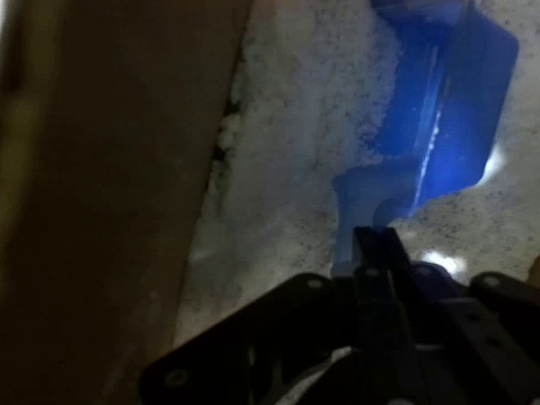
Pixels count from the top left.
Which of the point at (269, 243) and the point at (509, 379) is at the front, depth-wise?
point at (509, 379)
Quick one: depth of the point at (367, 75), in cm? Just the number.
27.4
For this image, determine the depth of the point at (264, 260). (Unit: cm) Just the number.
30.7
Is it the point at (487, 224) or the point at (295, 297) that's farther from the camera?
point at (487, 224)
